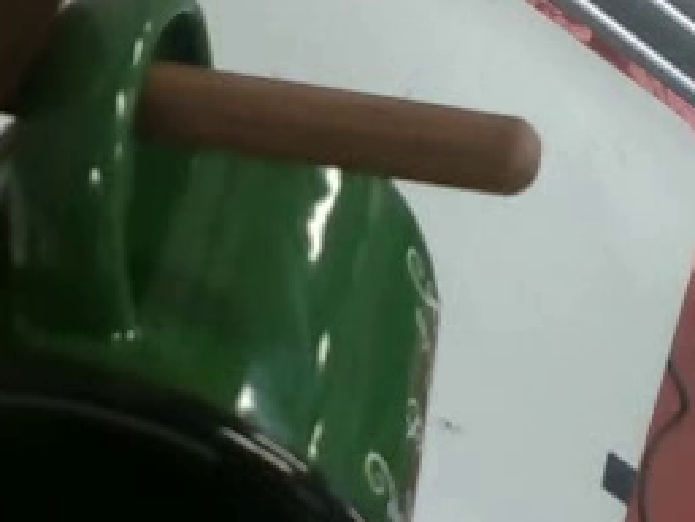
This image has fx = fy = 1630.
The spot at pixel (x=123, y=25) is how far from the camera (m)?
0.192 metres
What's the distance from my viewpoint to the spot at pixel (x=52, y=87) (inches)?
7.3 inches
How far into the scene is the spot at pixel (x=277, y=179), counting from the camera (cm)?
22.2 centimetres
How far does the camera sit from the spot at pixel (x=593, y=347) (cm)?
63.5 centimetres
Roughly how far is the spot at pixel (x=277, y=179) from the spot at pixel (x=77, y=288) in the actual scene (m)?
0.044 metres
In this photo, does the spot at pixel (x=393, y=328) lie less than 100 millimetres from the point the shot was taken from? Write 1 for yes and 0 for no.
0
